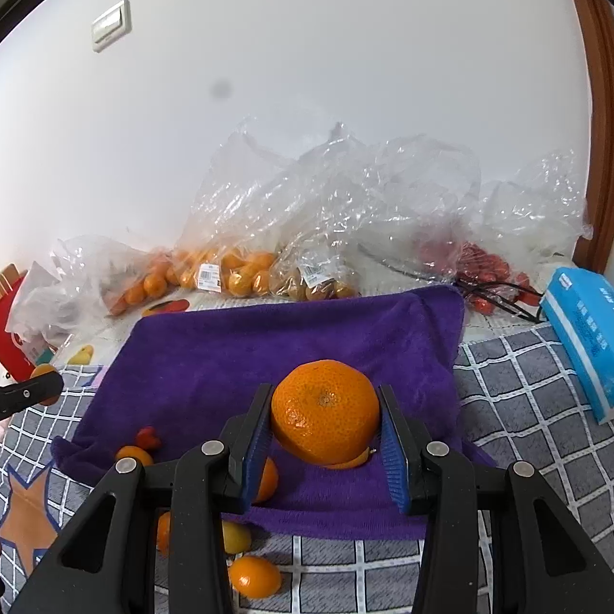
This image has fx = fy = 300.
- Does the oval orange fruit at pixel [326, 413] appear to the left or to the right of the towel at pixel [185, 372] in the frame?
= right
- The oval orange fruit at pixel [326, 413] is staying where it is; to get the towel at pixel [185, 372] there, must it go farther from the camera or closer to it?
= closer
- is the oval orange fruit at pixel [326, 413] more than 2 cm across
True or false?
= true
